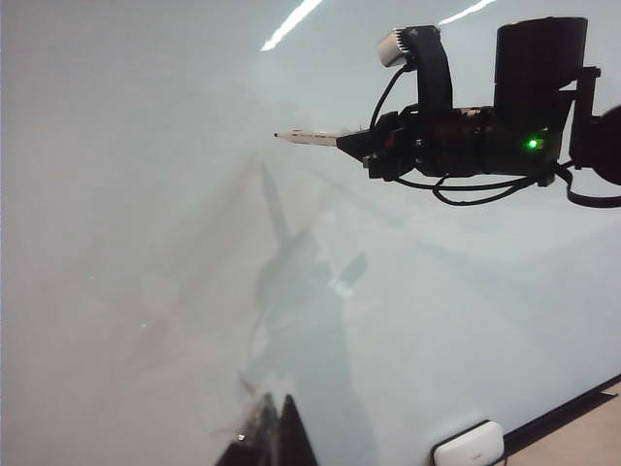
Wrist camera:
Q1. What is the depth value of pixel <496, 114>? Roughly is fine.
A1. 14 inches.

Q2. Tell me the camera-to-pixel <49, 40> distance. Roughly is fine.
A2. 18 inches.

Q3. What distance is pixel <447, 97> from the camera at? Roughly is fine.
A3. 15 inches.

